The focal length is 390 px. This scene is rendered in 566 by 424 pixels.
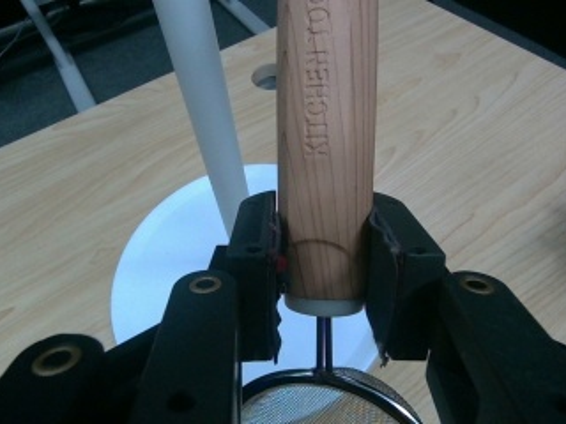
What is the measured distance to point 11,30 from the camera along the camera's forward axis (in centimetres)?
162.7

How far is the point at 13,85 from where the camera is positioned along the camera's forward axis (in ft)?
4.775

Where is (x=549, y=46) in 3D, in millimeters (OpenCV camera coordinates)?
(818, -509, 1170)

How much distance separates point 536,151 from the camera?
0.348 m

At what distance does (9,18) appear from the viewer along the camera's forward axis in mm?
1637

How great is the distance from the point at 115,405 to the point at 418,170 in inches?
12.84

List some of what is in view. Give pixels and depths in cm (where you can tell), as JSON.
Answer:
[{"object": "white pole", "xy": [200, 113], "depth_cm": 16.6}, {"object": "small mesh strainer", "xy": [324, 401]}]

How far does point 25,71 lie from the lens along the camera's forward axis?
1499 mm

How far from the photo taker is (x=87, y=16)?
170.8 centimetres

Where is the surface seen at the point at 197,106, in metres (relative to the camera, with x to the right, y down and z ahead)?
(-0.037, -0.045, 0.164)

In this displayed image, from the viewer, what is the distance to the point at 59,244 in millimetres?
322

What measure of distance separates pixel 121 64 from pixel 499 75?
4.747 ft

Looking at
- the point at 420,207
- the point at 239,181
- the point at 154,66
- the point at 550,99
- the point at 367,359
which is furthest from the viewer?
the point at 154,66

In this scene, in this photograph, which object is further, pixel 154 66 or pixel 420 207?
pixel 154 66

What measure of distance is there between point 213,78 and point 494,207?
10.33 inches

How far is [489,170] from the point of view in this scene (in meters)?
0.339

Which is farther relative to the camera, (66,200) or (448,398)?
(66,200)

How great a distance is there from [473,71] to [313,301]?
41.8cm
